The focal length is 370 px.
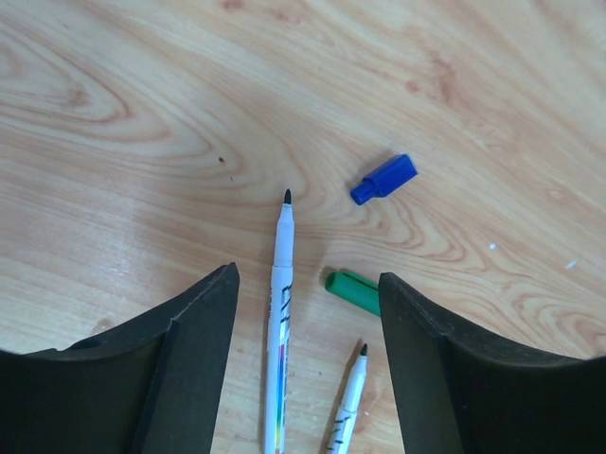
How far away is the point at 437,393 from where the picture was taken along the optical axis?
0.260ft

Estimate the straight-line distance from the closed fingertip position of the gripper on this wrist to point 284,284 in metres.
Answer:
0.03

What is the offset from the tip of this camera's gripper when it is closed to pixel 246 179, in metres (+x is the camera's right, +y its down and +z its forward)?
(-0.028, -0.042, 0.023)

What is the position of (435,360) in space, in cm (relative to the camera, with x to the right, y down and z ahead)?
(2.8, 2.9, 8.1)

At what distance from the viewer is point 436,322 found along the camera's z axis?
91mm

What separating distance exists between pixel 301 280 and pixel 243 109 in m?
0.09

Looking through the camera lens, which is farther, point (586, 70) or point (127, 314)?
point (586, 70)

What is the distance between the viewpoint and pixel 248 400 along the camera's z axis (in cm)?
18.1

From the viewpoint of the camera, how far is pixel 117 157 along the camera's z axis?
156 mm

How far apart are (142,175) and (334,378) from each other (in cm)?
13.7

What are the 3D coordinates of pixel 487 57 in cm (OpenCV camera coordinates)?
(9.9, -9.7, 20.4)

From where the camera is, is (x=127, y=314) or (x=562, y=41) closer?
(x=127, y=314)

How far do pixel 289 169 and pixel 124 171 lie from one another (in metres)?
0.07

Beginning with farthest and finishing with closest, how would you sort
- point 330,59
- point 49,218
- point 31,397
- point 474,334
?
1. point 330,59
2. point 49,218
3. point 474,334
4. point 31,397

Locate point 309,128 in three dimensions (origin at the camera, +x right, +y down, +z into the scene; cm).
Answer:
(0.0, -4.9, 17.9)

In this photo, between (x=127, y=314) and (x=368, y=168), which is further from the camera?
(x=368, y=168)

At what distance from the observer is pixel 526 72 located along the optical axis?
0.21 metres

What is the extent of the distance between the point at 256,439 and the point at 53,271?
0.12 metres

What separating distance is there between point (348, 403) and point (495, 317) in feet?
0.34

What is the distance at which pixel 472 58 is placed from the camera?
201 millimetres

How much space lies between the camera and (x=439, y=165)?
0.20 metres

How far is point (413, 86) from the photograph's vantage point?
19.3 centimetres

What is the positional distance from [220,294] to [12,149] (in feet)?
0.35

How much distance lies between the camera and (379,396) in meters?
0.20

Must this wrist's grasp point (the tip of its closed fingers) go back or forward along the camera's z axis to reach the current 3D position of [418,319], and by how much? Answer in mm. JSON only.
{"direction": "back", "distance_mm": 55}

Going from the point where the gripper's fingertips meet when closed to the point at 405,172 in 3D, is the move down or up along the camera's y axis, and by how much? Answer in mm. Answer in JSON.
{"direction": "up", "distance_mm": 47}

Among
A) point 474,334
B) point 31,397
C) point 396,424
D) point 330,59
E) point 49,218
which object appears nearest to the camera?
point 31,397
